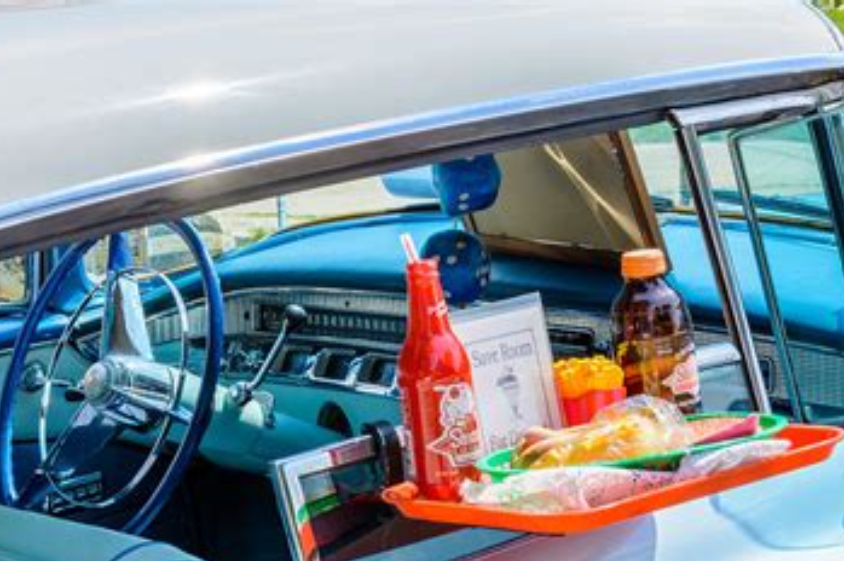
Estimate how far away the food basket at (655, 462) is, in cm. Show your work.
Edge pixels: (484, 474), (787, 421)
Real size ≈ 36.4 cm
Size in the image = √((787 - 484)² + (474 - 421)²) = 308 px
Focal length ≈ 1820 px
Depth = focal length × real size / size in the image = 1820 × 36.4 / 308 = 215.1 cm
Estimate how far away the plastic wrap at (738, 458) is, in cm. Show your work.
Edge pixels: (675, 472), (789, 441)
Real size ≈ 14.0 cm
Size in the image = √((789 - 675)² + (472 - 441)²) = 118 px
Depth = focal length × real size / size in the image = 1820 × 14.0 / 118 = 215.9 cm
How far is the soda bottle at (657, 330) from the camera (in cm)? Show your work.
Edge pixels: (660, 249), (682, 411)
Real size ≈ 21.4 cm
Size in the image = √((682 - 660)² + (411 - 249)²) = 163 px
Depth = focal length × real size / size in the image = 1820 × 21.4 / 163 = 238.9 cm
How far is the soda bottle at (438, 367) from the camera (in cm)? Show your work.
Edge pixels: (409, 236), (443, 501)
Real size ≈ 30.8 cm
Size in the image = √((443 - 409)² + (501 - 236)²) = 267 px
Depth = focal length × real size / size in the image = 1820 × 30.8 / 267 = 209.9 cm
